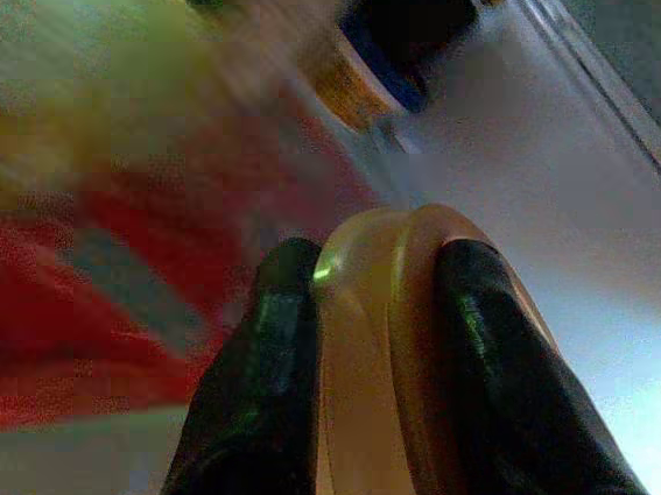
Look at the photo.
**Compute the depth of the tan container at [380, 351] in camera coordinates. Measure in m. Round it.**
Roughly 0.07 m

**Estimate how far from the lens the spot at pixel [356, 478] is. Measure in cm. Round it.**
Roughly 8 cm

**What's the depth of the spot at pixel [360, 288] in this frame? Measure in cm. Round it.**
Roughly 8 cm

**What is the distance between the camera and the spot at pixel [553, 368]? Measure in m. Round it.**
Roughly 0.06 m

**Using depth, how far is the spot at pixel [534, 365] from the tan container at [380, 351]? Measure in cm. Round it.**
Roughly 2 cm

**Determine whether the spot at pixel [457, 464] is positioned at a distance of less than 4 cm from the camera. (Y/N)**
N

